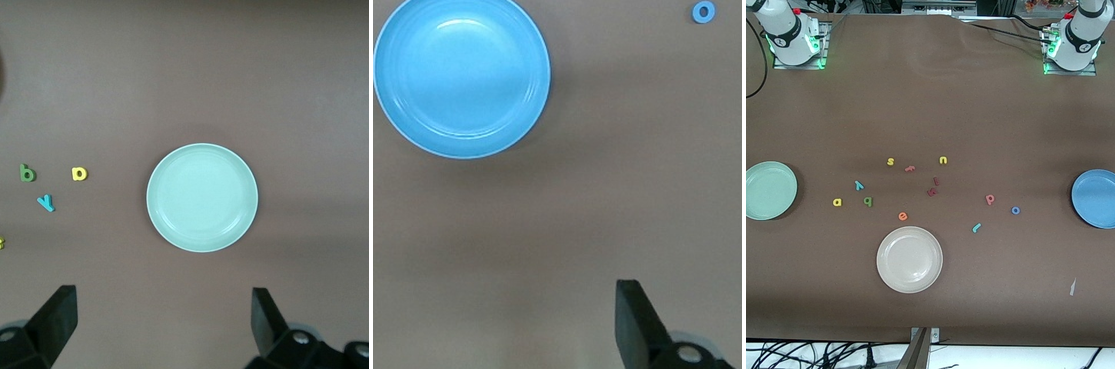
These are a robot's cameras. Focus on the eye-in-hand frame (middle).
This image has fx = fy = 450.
Q: The blue plate at (461, 69): left or right of the hand?
A: left
Q: What's the along-axis gap between the gripper tips and the blue plate at (461, 69)? Report lengths in cm. No need to be exact.
A: 36 cm
